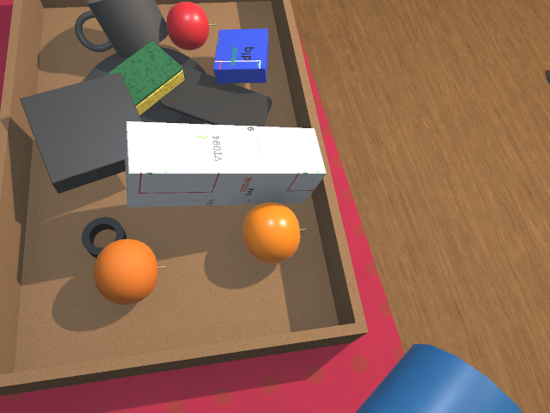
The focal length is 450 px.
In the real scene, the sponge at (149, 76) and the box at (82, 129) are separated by 13.0 centimetres, point to point.
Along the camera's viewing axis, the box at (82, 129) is 53.8 centimetres out.
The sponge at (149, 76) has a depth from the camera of 61.5 centimetres.
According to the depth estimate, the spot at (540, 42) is 179.6 centimetres from the camera.
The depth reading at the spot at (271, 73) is 71.9 centimetres.
